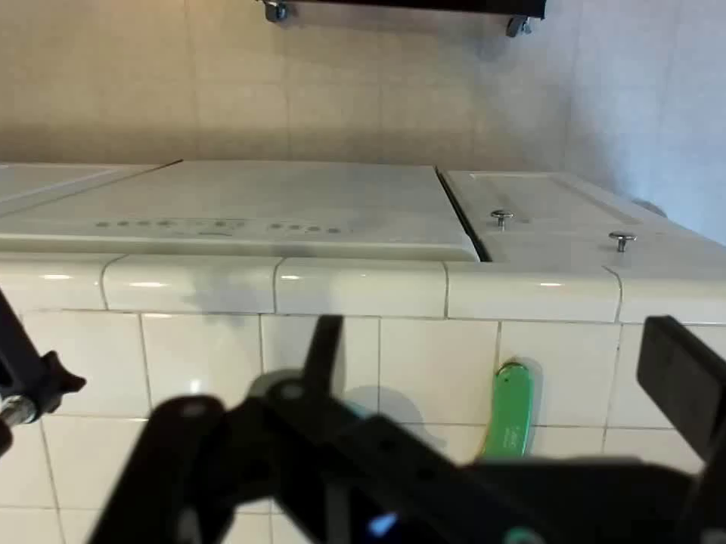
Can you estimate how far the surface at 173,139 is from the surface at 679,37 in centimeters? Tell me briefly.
The distance is about 119.9 cm.
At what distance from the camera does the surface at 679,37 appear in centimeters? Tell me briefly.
The depth is 121.6 cm.
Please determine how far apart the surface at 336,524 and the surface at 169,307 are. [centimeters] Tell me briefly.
Close to 45.8 cm.
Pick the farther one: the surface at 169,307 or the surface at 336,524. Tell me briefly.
Probably the surface at 169,307.
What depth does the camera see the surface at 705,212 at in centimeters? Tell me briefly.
I'd estimate 135.0 cm.
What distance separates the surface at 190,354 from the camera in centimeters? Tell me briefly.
Around 53.6 cm.
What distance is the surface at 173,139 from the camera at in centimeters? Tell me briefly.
That's 137.6 cm.
